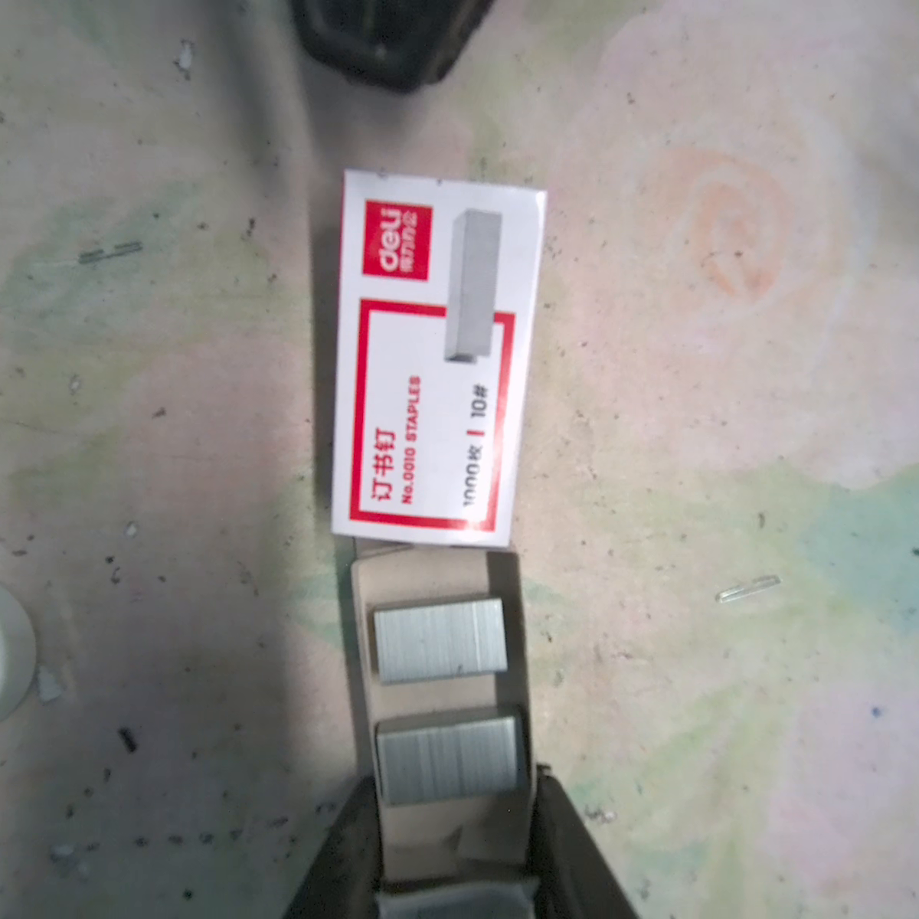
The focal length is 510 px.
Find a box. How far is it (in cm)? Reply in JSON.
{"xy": [439, 243], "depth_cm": 8.2}
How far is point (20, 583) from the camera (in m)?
0.098
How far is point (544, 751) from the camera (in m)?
0.099
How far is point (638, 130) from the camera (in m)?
0.098
